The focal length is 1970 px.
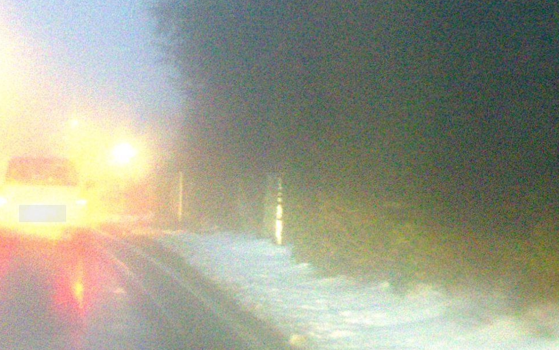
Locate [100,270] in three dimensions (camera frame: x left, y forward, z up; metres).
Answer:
(2.72, 29.94, -1.45)

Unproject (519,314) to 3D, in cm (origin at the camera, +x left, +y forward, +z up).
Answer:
(-176, 1458, -102)

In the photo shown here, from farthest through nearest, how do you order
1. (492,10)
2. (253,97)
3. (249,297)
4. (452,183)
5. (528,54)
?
1. (253,97)
2. (249,297)
3. (452,183)
4. (492,10)
5. (528,54)

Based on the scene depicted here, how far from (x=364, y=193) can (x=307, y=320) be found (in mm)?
1797

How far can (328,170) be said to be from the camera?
20.7m

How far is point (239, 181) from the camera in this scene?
112ft

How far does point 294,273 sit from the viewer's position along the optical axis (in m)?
22.8

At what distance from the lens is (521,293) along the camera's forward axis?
14393mm

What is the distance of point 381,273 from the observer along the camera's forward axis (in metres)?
19.9

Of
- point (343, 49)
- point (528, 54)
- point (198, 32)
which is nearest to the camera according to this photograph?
point (528, 54)

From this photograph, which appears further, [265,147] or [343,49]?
[265,147]

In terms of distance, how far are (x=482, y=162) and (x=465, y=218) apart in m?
0.85

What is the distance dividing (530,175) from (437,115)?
5.54 ft

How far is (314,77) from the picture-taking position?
20.2 m

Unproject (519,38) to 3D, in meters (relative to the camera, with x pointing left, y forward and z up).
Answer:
(-1.62, 13.39, 0.92)

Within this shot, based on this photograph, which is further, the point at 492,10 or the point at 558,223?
the point at 492,10

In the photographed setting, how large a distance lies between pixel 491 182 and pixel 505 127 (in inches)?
15.1

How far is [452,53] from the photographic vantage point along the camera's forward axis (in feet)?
45.6

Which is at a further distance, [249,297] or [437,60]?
[249,297]

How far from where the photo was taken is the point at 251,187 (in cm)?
3357

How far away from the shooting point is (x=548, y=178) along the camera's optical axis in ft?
47.7

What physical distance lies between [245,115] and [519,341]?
755 inches

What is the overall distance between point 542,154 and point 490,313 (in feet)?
7.45
